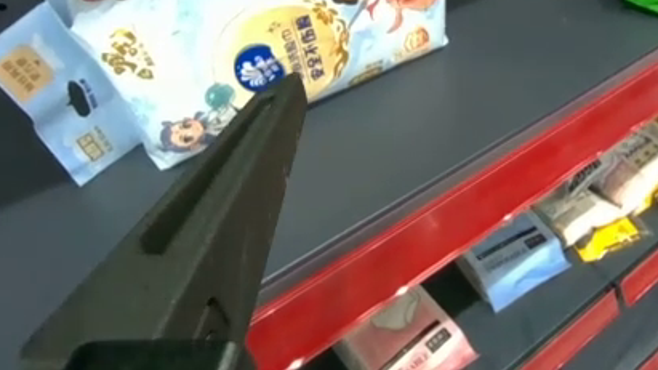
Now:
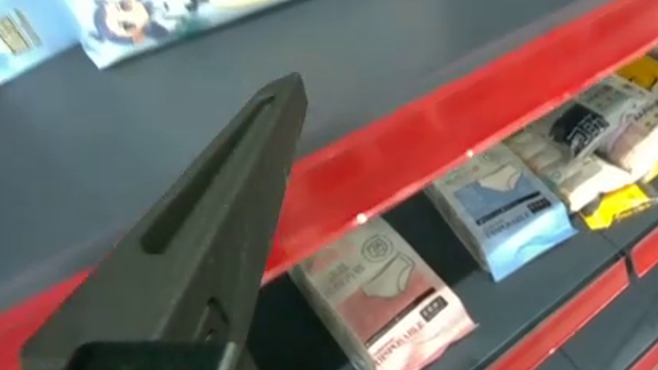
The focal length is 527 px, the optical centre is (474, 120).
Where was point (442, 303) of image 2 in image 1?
[446, 335]
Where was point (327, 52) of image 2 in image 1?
[352, 155]
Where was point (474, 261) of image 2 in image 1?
[476, 294]
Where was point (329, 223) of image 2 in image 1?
[358, 309]
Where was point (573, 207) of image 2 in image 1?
[568, 241]
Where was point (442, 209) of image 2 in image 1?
hidden
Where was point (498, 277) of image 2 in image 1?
[498, 309]
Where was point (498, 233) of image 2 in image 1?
[498, 267]
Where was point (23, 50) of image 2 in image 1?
[98, 156]
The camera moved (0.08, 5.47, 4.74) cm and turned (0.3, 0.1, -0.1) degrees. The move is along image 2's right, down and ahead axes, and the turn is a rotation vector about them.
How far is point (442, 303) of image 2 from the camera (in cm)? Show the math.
In image 1: (446, 335)
Lens distortion: small
With the camera's turn undone = (446, 335) rotated by (-0.3, -0.1, 0.1) degrees = (445, 338)
Shift in y = 338 - 303 = 35 px
Pixels from centre = 338 - 120 = 218 px
Depth = (focal length × move down - pixels from centre × move ahead) / shift = (527 × 5.47 - 218 × 4.74) / 35 = (2882.69 - 1033.32) / 35 = 1849.37 / 35 = 52.8 cm
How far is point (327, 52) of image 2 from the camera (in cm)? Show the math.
In image 1: (352, 155)
Lens distortion: small
With the camera's turn undone = (352, 155) rotated by (-0.3, -0.1, 0.1) degrees = (351, 158)
Shift in y = 158 - 52 = 106 px
Pixels from centre = 158 - 120 = 38 px
Depth = (focal length × move down - pixels from centre × move ahead) / shift = (527 × 5.47 - 38 × 4.74) / 106 = (2882.69 - 180.12) / 106 = 2702.57 / 106 = 25.5 cm
